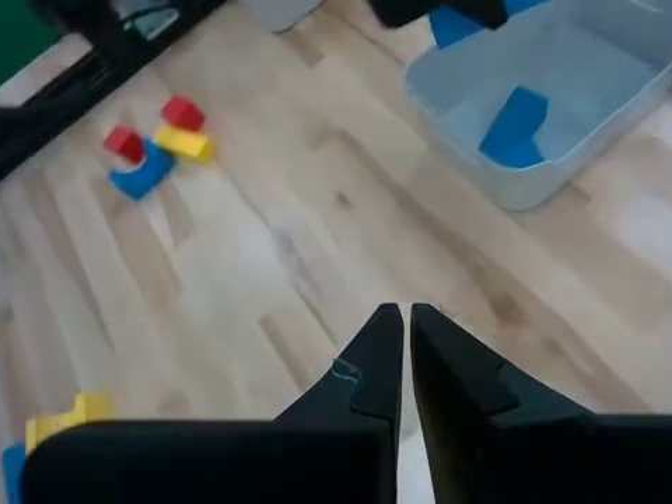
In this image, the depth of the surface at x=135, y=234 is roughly 499 mm.
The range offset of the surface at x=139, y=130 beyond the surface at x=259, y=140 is 76 mm.
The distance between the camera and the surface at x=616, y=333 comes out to 301 mm.
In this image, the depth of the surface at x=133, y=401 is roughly 419 mm.
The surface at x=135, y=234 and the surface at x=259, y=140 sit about 166 mm from each other.
